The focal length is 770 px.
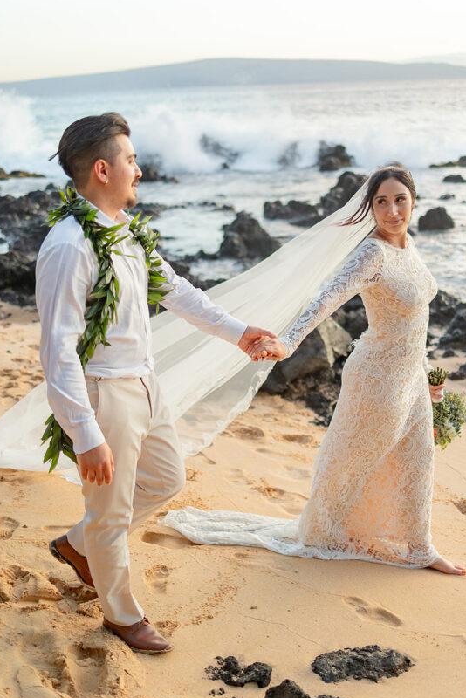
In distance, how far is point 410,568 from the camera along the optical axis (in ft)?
14.0

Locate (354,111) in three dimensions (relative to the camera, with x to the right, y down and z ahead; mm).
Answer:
(10668, -20840, 66844)

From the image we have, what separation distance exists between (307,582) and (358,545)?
43 cm

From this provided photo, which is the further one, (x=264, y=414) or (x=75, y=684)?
(x=264, y=414)

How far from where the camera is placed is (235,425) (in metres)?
6.62

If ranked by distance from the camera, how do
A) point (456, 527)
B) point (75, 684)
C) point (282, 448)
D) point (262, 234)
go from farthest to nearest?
1. point (262, 234)
2. point (282, 448)
3. point (456, 527)
4. point (75, 684)

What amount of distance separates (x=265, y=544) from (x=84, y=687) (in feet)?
5.13

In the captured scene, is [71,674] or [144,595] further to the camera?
[144,595]

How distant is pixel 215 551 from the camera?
4.35 m

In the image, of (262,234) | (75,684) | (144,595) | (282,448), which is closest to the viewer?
(75,684)

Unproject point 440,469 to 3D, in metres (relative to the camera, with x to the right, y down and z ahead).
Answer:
(1.60, 0.93, 5.95)

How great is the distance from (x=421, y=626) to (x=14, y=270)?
927cm

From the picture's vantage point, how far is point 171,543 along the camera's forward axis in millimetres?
4444

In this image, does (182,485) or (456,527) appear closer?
(182,485)

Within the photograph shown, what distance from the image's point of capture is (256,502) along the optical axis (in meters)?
5.10

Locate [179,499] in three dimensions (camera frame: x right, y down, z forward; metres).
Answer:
(-0.34, 0.97, 4.98)

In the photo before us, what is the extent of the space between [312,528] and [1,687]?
6.34 ft

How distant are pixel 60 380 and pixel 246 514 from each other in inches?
87.5

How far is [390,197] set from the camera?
13.1ft

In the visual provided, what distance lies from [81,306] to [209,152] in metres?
37.5

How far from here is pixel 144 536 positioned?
4.49m

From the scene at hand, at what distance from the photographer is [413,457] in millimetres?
4269

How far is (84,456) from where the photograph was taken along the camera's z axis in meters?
2.88
